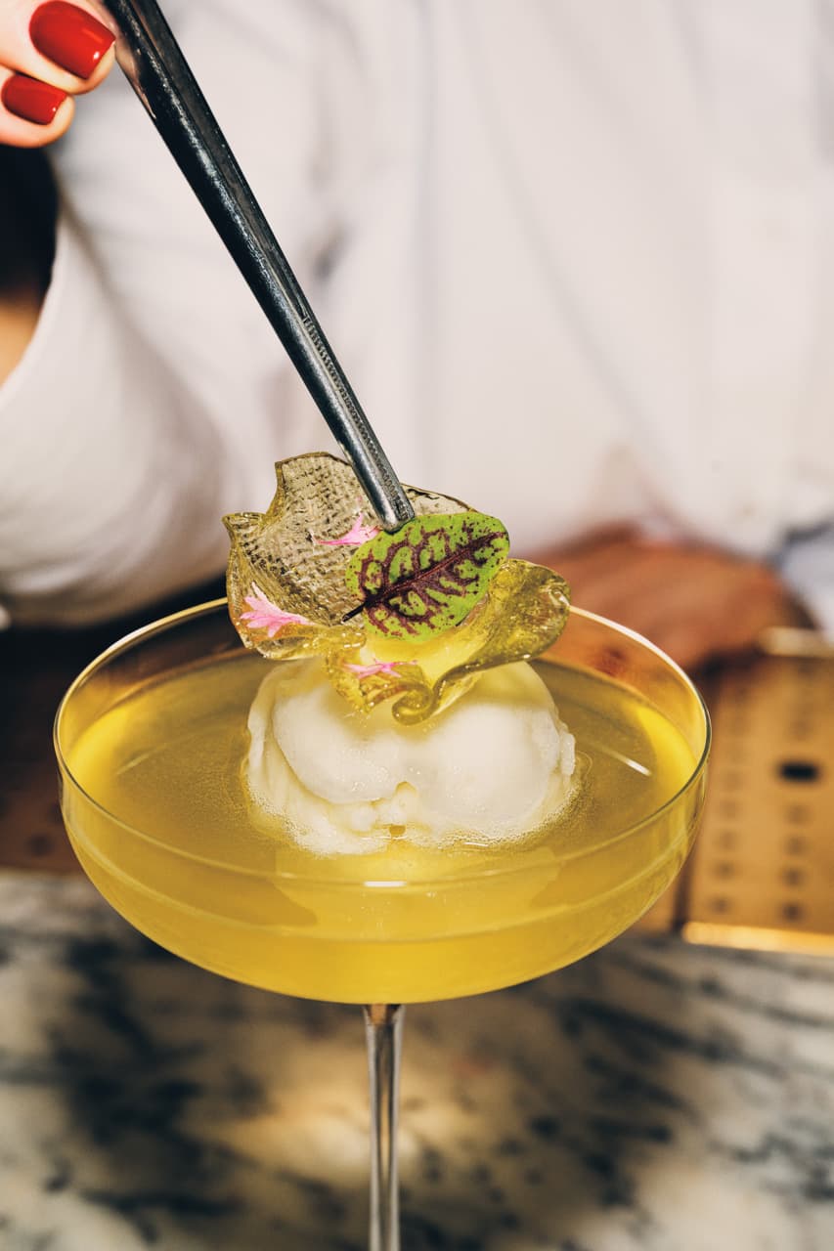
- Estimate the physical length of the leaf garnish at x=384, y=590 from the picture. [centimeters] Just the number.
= 4.8
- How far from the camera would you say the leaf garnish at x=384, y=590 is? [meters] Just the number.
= 0.273
